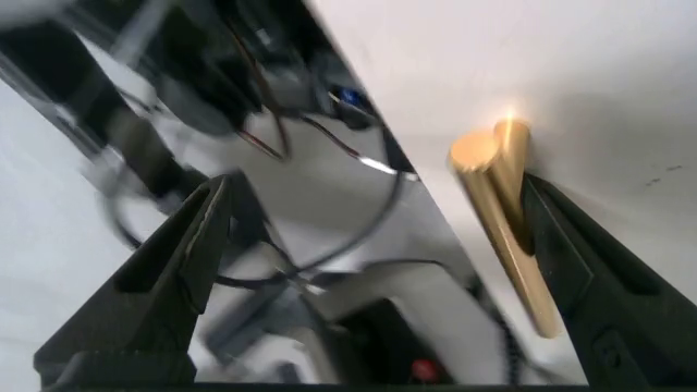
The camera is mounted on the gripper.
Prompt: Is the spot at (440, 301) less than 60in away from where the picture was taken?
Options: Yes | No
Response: Yes

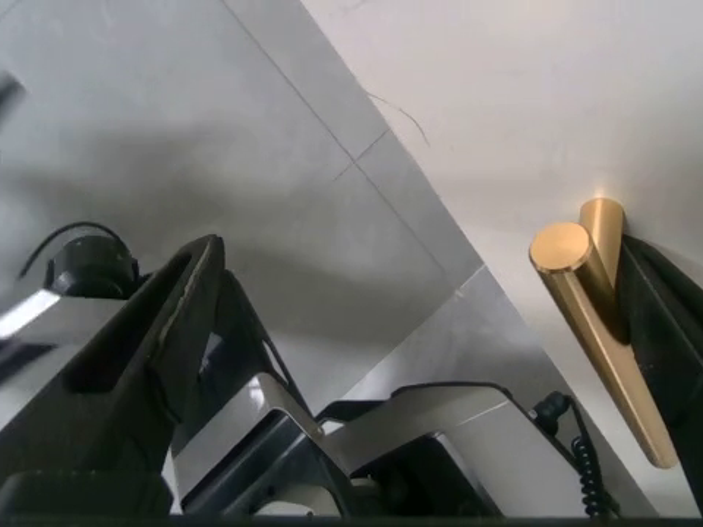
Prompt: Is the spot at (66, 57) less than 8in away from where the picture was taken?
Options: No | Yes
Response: No

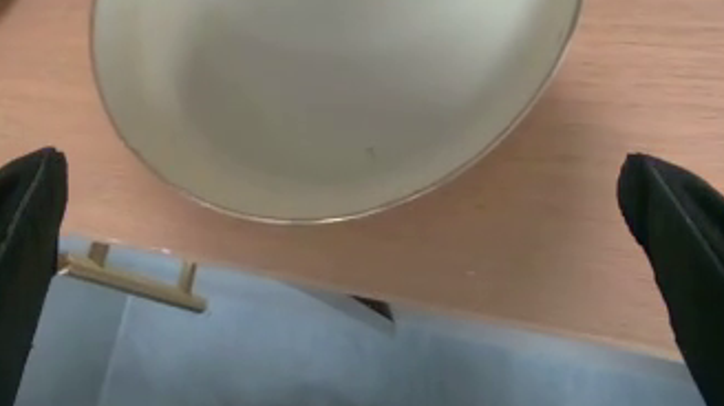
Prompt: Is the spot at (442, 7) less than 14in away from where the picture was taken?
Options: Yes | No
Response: Yes

